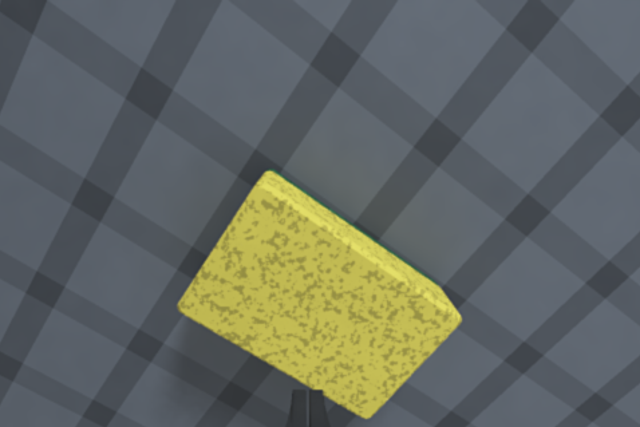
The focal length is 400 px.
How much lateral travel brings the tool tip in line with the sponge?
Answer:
0.005 m to the right.
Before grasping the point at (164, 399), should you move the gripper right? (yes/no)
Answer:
No.
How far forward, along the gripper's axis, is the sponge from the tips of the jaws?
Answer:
About 0.029 m.
